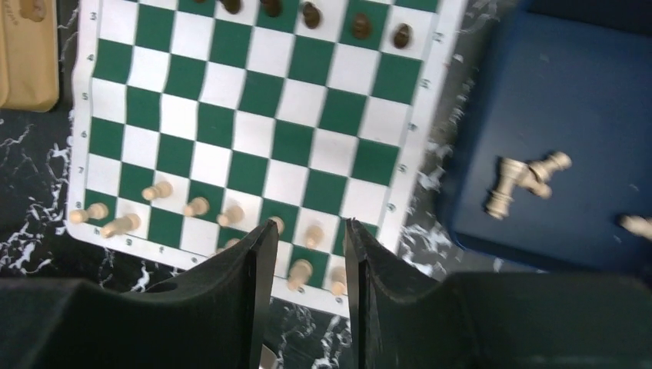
How far must you still advance to be level with the board @ (x=257, y=109) in centimetres? 16.3 centimetres
Work out how far left or right the board @ (x=257, y=109) is from the claw. Report lengths in centimetres. left 5.2 centimetres
Hey, is the dark blue tray @ (x=562, y=96) within 12 centimetres of your fingertips right now? no
